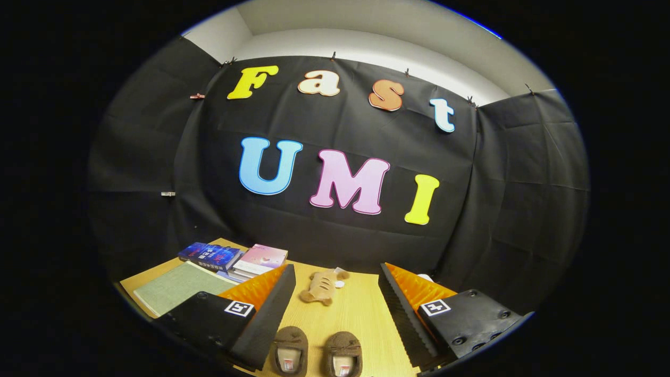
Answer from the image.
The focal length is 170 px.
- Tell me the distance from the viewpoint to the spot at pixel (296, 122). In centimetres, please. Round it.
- approximately 83 centimetres
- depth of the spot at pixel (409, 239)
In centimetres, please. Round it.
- approximately 85 centimetres
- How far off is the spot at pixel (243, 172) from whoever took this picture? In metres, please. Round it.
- approximately 0.84 metres
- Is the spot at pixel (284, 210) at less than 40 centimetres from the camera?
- no
